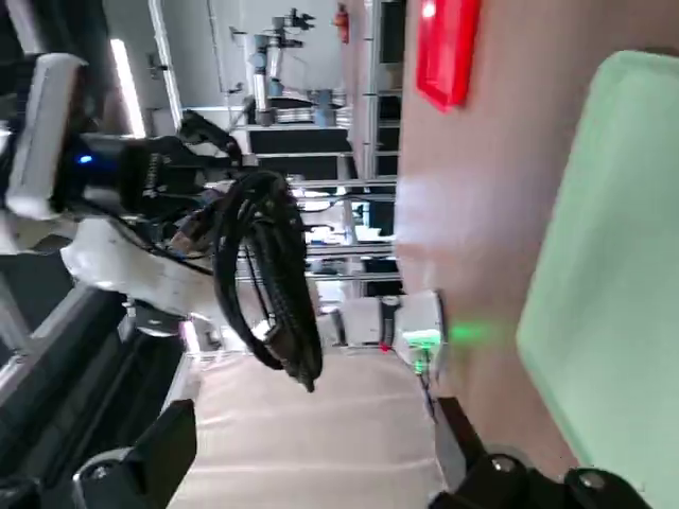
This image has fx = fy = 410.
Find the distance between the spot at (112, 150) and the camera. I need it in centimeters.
~30.2 cm.
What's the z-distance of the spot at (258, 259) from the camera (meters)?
~0.287 m.
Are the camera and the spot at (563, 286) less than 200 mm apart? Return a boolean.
False
